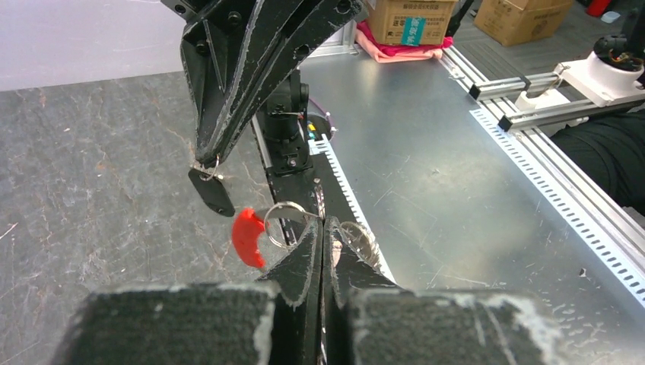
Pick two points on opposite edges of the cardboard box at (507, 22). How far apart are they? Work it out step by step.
Real span ≈ 69.9 cm
Edge pixels: (474, 22), (560, 22)
Span in the image = 560 - 474 = 86 px
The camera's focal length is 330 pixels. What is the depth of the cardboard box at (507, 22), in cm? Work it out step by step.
Distance from the camera = focal length * real span / span in the image = 330 * 69.9 / 86 = 268.2 cm
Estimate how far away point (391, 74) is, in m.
0.793
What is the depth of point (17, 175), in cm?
52.8
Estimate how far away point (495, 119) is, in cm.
71.7
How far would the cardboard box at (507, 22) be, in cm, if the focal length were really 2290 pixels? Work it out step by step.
Distance from the camera = focal length * real span / span in the image = 2290 * 69.9 / 86 = 1861.3 cm
